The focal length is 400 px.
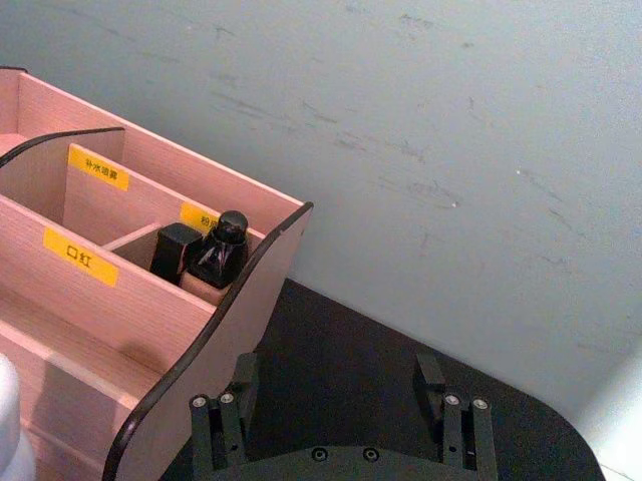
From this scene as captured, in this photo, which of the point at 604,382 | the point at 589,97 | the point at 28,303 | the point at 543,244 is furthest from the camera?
the point at 604,382

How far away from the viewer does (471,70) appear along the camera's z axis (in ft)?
1.112

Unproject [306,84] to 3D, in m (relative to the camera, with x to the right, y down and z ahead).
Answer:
(-0.012, -0.152, 0.382)

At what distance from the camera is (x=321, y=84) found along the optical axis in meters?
0.378

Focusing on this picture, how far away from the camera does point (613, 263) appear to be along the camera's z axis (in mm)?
360

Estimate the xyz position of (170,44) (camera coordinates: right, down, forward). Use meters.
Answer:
(-0.154, -0.204, 0.407)

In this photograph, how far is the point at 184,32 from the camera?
15.67 inches

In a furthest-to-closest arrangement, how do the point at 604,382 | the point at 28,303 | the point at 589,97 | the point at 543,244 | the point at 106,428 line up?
1. the point at 604,382
2. the point at 543,244
3. the point at 589,97
4. the point at 28,303
5. the point at 106,428

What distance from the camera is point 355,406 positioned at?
32.3cm

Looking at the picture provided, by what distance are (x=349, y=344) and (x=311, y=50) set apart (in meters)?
0.284

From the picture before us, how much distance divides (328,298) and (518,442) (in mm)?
227

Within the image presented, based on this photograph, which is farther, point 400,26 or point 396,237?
point 396,237

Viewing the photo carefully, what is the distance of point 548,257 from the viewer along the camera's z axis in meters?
0.375

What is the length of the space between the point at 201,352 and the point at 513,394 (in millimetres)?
357

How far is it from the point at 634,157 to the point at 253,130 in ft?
1.139

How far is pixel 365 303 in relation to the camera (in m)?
0.449

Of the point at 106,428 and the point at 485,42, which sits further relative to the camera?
the point at 485,42

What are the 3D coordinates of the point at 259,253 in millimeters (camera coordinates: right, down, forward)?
(-33, 7, 218)

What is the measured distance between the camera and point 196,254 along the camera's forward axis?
22.9 centimetres

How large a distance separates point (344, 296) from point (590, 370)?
0.263 metres

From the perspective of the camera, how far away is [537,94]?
1.088 feet

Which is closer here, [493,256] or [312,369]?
[312,369]

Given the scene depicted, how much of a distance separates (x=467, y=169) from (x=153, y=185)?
10.74 inches
